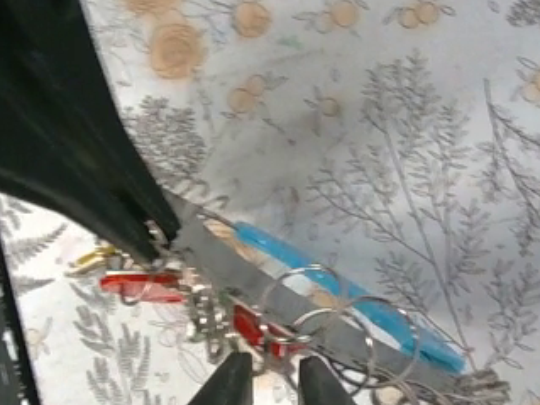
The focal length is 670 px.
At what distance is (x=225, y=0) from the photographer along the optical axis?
330 mm

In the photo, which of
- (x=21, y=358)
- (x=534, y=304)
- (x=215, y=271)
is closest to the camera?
(x=215, y=271)

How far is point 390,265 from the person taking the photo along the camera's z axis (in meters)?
0.292

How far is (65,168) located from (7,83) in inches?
0.96

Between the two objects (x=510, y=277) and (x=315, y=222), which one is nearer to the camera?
(x=510, y=277)

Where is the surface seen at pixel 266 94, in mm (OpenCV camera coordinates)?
(-1, -50, 318)

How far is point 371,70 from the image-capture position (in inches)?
12.12

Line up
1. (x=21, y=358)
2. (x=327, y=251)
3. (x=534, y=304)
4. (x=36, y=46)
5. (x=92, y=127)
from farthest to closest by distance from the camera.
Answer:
(x=21, y=358)
(x=327, y=251)
(x=534, y=304)
(x=92, y=127)
(x=36, y=46)

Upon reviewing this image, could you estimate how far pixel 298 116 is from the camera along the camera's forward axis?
312 millimetres

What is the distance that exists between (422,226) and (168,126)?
130mm

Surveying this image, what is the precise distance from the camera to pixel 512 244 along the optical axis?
0.281 meters

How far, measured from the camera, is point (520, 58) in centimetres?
29.3

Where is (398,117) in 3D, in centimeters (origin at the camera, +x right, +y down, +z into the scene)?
(5.7, -3.7, 30.1)

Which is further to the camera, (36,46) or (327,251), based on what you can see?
(327,251)

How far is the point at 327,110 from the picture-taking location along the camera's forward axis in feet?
1.016

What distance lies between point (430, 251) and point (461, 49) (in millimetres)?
89

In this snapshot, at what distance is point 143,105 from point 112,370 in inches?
5.10

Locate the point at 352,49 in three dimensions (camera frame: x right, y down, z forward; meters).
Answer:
(0.038, -0.068, 0.311)

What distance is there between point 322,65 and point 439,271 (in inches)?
4.26

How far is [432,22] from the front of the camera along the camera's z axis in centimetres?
30.4

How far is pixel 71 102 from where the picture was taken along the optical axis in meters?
0.146

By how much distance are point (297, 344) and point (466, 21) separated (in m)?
0.198

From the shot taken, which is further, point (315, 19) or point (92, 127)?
point (315, 19)
